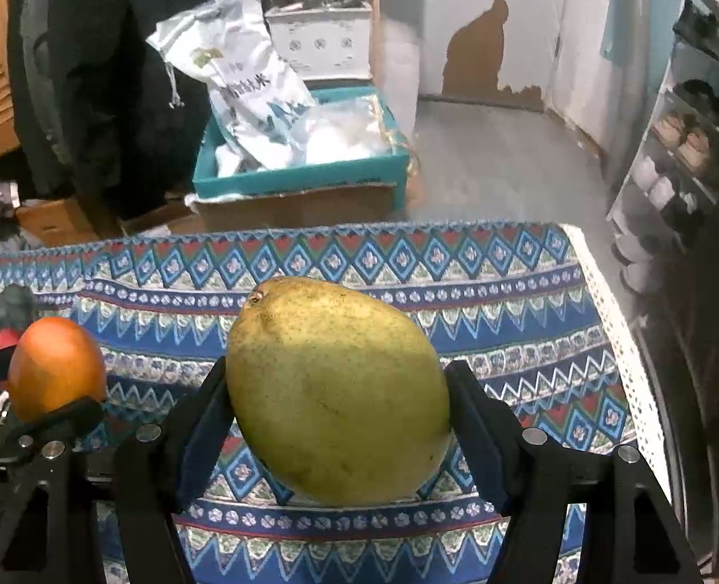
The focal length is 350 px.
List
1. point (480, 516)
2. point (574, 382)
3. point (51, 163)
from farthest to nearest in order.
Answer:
1. point (51, 163)
2. point (574, 382)
3. point (480, 516)

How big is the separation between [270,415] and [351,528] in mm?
199

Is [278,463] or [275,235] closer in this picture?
[278,463]

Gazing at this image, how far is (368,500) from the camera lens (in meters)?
0.087

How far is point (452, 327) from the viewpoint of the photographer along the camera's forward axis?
32.7 cm

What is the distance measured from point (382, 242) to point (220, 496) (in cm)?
28.4

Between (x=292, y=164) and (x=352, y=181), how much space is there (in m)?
0.106

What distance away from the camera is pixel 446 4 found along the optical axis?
108.4 cm

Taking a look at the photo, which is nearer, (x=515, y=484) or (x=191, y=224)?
(x=515, y=484)

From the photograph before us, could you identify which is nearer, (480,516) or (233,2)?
(480,516)

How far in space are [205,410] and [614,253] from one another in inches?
46.60

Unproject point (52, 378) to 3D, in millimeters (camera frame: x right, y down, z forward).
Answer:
(-136, 41, 109)

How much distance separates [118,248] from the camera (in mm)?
349

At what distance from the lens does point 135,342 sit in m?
0.298

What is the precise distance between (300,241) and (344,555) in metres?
0.296

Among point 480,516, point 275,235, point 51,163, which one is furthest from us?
point 51,163

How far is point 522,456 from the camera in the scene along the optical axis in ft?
0.225

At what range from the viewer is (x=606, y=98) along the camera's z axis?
1.087 metres

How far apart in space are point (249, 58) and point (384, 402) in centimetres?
64.5

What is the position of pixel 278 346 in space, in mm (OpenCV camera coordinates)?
(-20, 14, 84)

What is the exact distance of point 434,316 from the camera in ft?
1.097

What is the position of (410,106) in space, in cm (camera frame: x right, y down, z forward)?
(17.7, -61.7, 105.6)

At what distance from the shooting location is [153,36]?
37.0 centimetres
